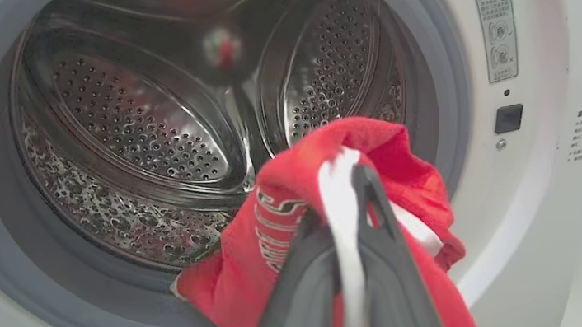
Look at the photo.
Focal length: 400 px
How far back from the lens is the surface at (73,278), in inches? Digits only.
10.8
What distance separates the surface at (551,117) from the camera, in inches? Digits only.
10.0
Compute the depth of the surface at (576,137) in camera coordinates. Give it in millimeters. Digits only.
266
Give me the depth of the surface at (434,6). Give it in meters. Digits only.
0.214
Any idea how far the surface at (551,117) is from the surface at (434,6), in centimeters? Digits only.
12.0
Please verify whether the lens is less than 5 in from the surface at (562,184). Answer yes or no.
No
